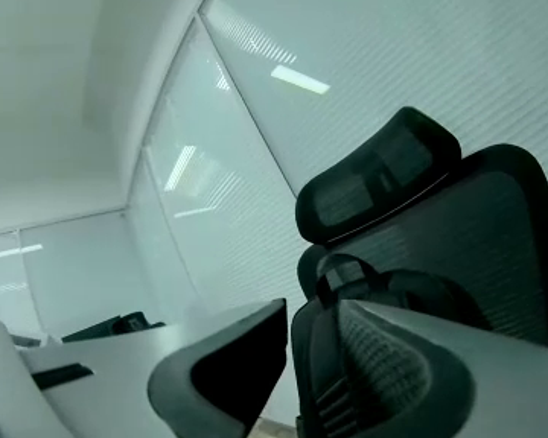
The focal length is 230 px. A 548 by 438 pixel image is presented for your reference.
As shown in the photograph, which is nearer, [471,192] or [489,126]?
[471,192]

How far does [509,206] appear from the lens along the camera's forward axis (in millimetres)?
248

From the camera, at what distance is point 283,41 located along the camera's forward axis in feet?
2.177

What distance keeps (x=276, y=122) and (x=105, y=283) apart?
2.696m

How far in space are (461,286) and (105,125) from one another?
3869mm

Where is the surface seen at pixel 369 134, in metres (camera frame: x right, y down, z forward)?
(0.256, -0.227, 0.558)

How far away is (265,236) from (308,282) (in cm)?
40.6

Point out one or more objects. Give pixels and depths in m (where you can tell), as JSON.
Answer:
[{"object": "bag", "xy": [405, 289]}, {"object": "loop handle", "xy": [346, 269], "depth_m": 0.337}]

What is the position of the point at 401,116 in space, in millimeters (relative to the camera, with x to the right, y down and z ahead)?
(228, -184, 347)

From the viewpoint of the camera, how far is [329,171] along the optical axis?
52.2 centimetres

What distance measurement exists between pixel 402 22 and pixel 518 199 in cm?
52.1

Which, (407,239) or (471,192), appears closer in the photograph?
(471,192)

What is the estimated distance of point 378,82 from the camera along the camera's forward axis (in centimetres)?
50.1

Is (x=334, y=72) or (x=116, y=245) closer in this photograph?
(x=334, y=72)

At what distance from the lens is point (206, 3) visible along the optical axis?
0.921m

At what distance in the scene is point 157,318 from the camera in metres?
2.481

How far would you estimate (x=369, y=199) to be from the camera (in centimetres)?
43.9

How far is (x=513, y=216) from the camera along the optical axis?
9.63 inches
